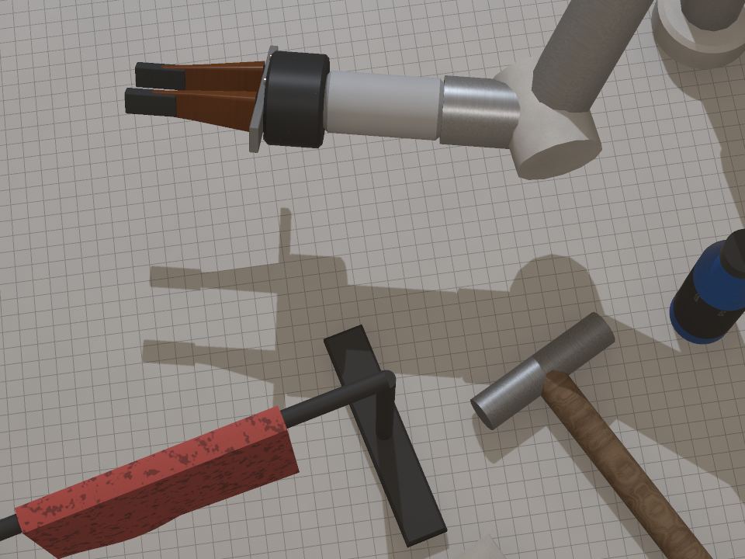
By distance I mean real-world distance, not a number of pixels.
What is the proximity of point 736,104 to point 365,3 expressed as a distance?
11.74 inches

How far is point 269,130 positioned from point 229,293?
159 mm

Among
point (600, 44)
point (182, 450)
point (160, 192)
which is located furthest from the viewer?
point (160, 192)

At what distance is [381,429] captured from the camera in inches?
39.82

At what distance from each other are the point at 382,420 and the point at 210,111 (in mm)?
235

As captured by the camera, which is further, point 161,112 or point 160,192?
point 160,192

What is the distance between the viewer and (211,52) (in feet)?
3.773

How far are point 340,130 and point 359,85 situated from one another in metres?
0.034

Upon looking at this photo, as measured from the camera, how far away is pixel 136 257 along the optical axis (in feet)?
3.602

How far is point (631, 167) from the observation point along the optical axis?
1.120m

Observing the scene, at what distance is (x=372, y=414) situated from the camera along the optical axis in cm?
104.9

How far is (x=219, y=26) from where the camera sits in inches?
45.54

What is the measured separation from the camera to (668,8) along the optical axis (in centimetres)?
112.3

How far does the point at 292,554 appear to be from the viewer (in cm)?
103.0

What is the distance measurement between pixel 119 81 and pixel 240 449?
1.247 feet

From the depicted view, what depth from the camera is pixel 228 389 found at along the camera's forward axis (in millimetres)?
1067

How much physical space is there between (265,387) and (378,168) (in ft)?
0.619

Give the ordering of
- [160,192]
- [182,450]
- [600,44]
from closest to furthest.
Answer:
[182,450]
[600,44]
[160,192]

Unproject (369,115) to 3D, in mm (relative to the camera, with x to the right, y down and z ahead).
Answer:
(-2, -109, 984)

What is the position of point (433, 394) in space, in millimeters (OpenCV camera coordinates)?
(44, 83, 1066)

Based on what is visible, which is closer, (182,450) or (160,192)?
(182,450)

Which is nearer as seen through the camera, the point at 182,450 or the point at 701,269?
the point at 182,450

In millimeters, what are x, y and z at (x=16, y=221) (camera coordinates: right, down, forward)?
(-266, -43, 1107)
